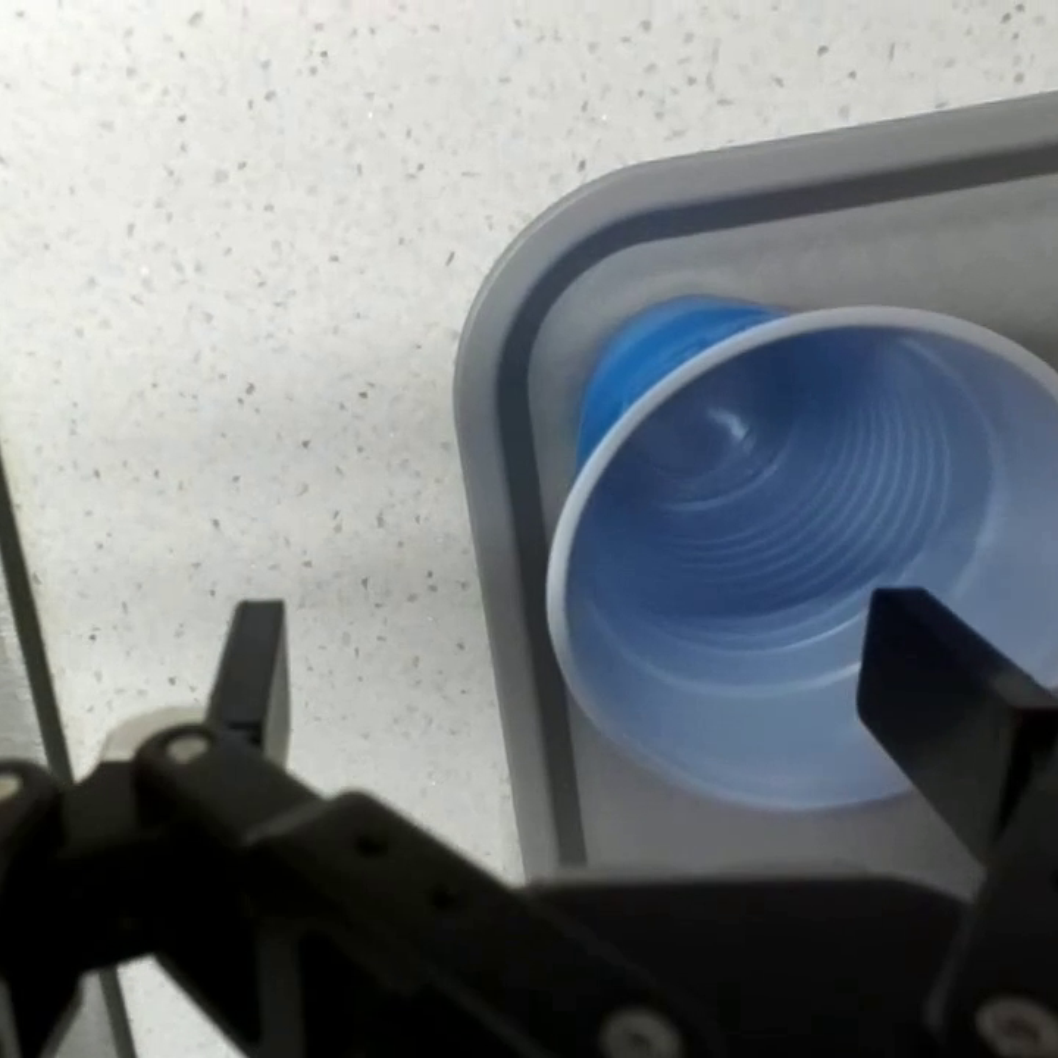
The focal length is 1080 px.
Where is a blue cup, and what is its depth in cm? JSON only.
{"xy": [838, 453], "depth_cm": 26.9}
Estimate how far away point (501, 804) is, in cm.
34.4
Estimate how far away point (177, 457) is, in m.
0.308
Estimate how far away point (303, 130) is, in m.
0.276
